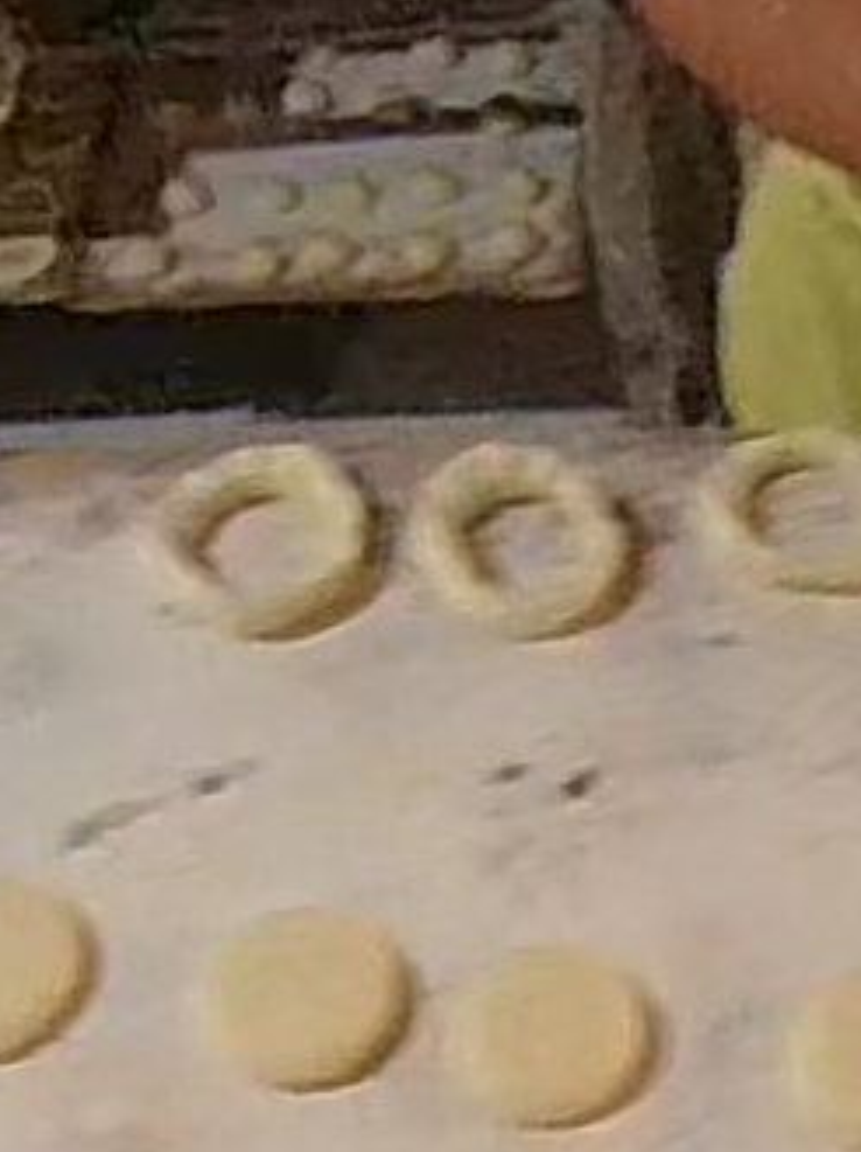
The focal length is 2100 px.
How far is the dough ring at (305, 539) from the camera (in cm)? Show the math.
Edge pixels: (154, 542), (380, 542)
Actual span ~ 6.9 cm
Apparent span = 380 - 154 = 226 px
Depth = focal length * actual span / apparent span = 2100 * 6.9 / 226 = 64.1 cm
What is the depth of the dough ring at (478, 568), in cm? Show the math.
Edge pixels: (408, 542), (637, 542)
Actual span ~ 6.9 cm
Apparent span = 637 - 408 = 229 px
Depth = focal length * actual span / apparent span = 2100 * 6.9 / 229 = 63.3 cm
